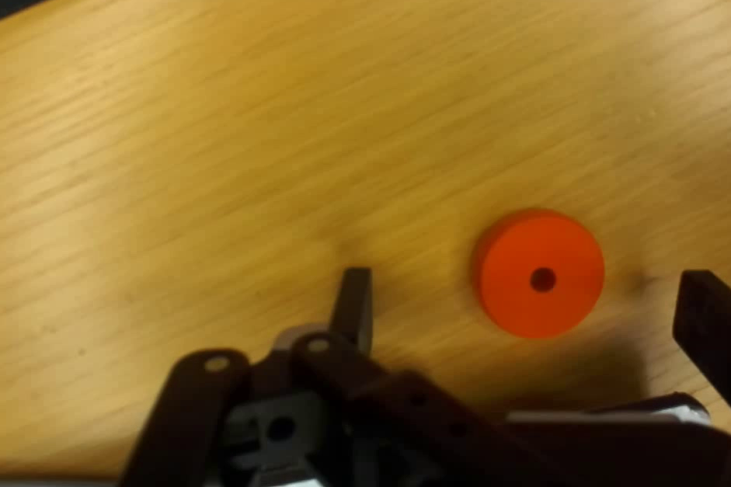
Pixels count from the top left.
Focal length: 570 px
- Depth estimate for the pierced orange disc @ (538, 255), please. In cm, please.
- Approximately 15.5 cm.
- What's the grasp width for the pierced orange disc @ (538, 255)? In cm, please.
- Around 3.6 cm across.
